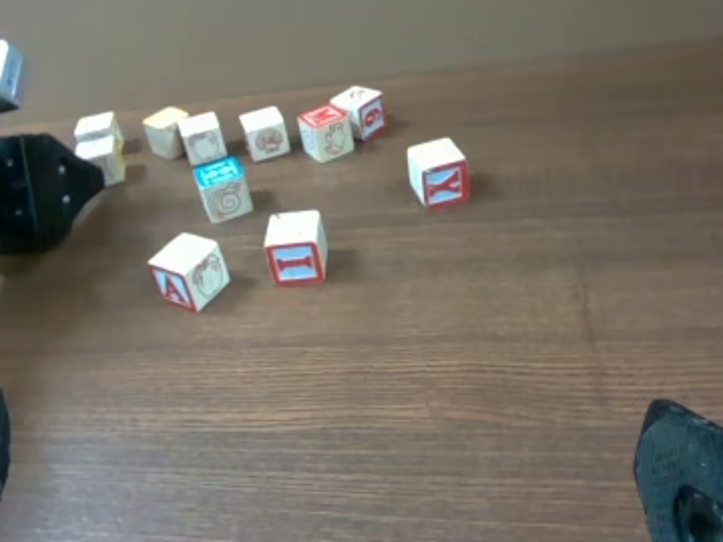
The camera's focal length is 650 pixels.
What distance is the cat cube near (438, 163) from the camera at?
40.0 cm
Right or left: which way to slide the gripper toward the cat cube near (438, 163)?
right
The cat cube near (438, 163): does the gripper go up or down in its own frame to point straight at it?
down
